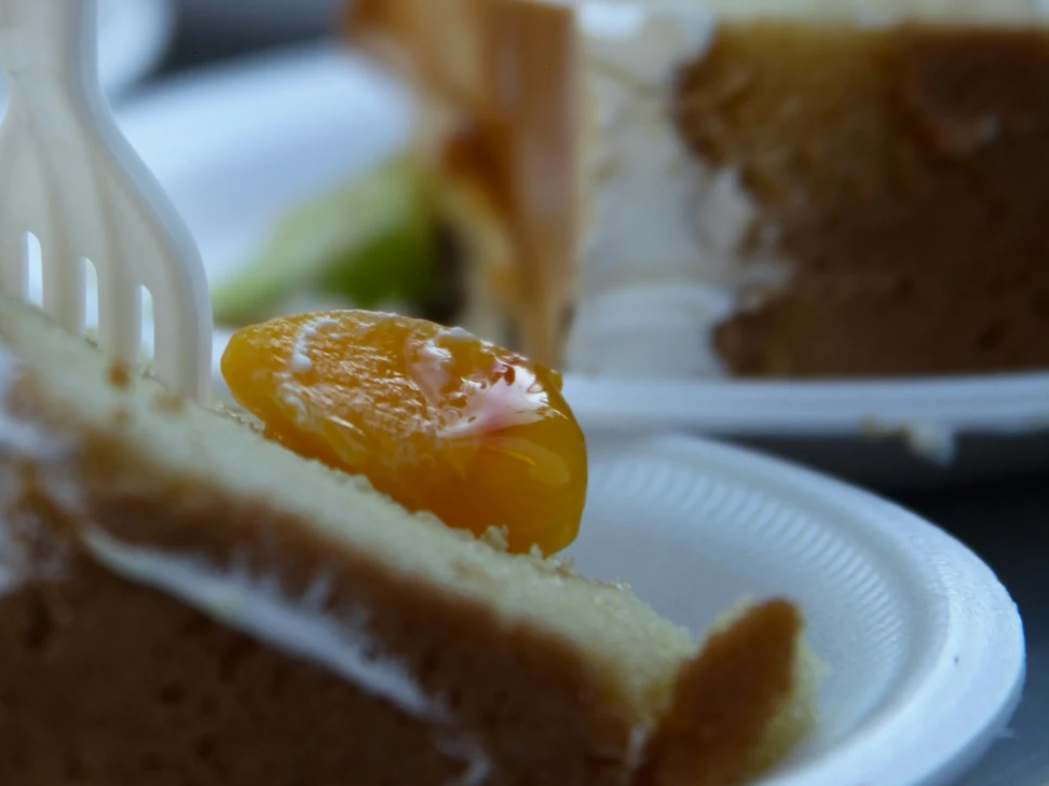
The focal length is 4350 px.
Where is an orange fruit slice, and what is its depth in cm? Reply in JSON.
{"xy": [421, 418], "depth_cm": 40.0}
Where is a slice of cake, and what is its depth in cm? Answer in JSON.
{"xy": [33, 603], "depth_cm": 36.8}
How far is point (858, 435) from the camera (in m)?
0.448
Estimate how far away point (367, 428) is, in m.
0.399
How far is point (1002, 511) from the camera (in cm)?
46.0
